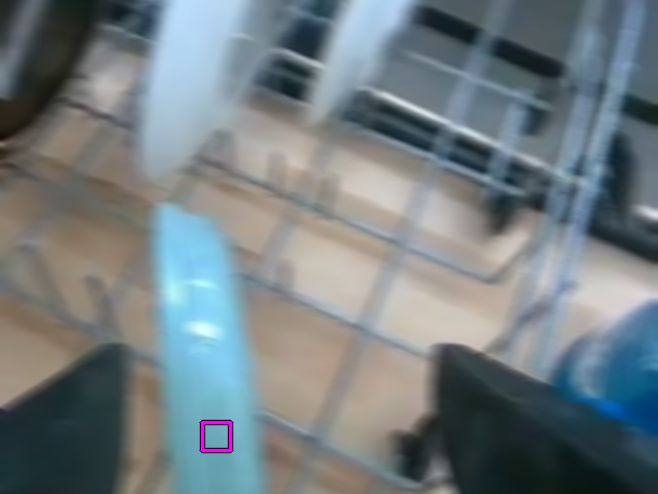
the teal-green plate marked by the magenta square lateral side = left
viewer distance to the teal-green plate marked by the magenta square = 5.9 inches
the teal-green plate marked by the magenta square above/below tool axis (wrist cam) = down by 1.4 inches
